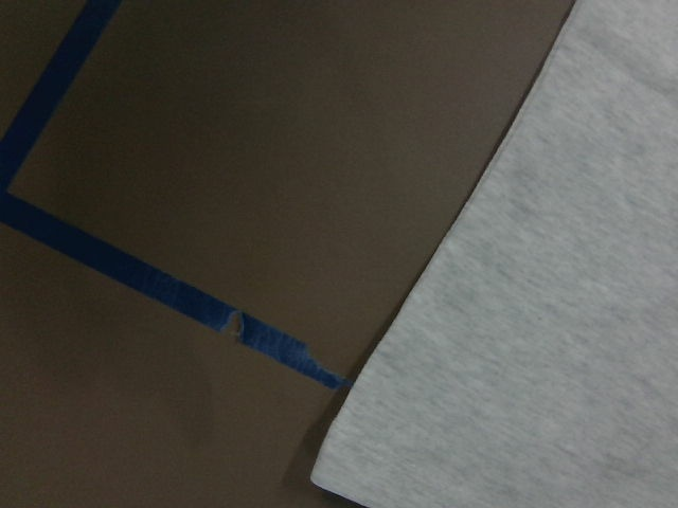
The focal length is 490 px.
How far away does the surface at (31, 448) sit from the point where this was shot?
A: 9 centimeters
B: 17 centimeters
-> B
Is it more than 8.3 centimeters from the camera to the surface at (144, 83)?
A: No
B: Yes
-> B
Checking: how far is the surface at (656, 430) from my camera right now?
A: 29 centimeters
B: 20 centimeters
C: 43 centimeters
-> B
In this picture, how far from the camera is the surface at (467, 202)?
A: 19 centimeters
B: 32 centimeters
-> A
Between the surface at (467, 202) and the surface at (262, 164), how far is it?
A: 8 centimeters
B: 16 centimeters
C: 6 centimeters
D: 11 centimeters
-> A
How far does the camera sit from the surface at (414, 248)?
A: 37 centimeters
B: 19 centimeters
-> B
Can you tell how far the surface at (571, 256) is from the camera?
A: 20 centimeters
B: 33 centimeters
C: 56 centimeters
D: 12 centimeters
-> A
